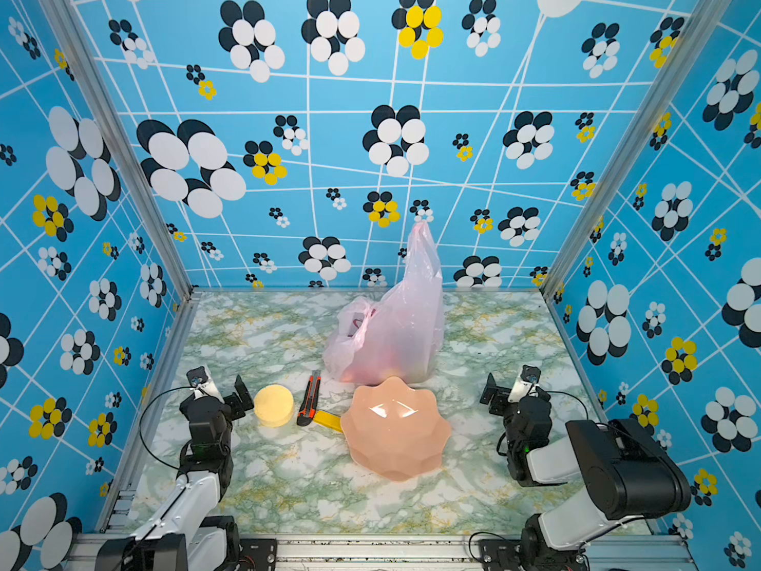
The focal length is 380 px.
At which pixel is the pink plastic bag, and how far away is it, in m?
(394, 335), 0.901 m
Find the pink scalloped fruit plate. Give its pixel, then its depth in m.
(393, 429), 0.927 m
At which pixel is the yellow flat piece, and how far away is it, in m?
(325, 419), 0.938 m
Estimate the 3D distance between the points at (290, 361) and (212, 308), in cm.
32.9
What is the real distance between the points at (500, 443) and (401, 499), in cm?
25.5
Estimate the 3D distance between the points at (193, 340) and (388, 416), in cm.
60.6
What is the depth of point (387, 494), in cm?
83.6
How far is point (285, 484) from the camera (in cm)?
84.8
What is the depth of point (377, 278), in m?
1.252
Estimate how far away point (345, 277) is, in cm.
123.9
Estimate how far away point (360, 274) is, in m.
1.240
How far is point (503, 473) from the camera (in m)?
0.861
